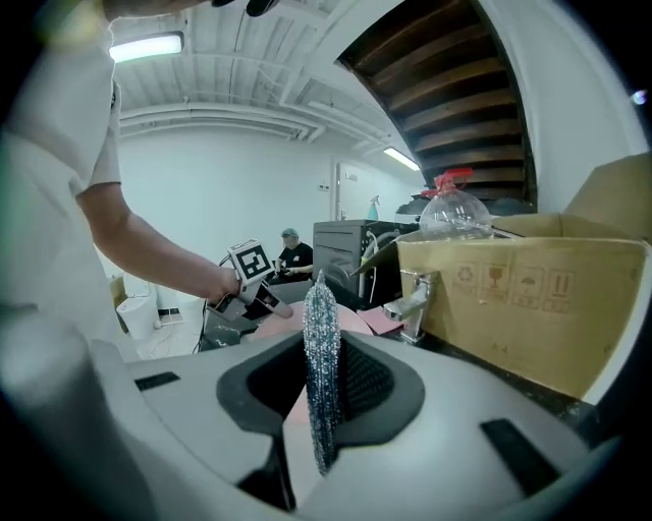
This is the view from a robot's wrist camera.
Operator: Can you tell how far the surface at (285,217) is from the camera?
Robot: 223.3cm
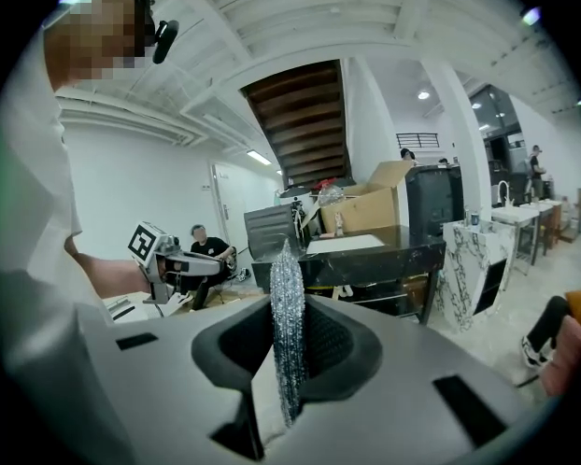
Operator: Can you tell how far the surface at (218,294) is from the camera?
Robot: 167.2cm
